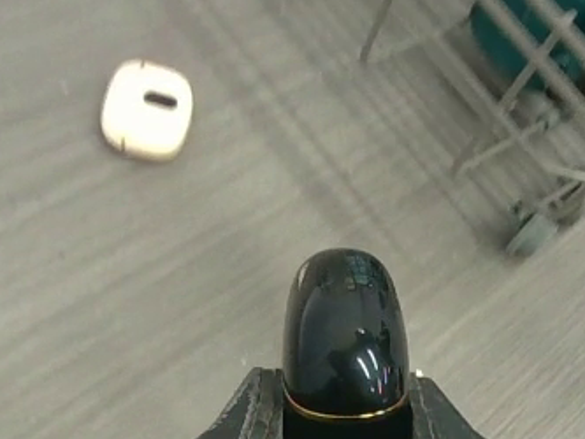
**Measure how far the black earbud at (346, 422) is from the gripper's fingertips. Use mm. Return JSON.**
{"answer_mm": 33}

